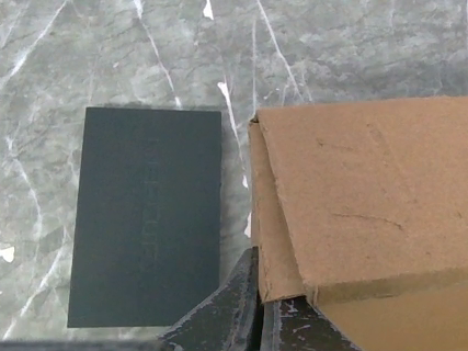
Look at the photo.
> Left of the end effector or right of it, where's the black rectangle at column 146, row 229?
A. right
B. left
B. left
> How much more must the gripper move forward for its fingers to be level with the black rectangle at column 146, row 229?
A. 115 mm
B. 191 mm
A. 115 mm
